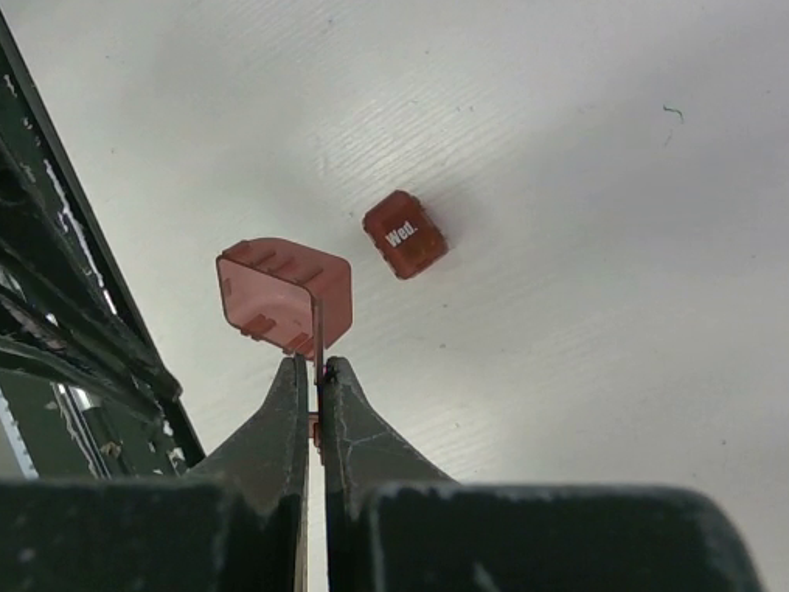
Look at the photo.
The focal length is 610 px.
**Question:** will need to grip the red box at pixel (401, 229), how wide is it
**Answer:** 2.9 cm

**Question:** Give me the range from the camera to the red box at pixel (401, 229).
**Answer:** 29.5 cm

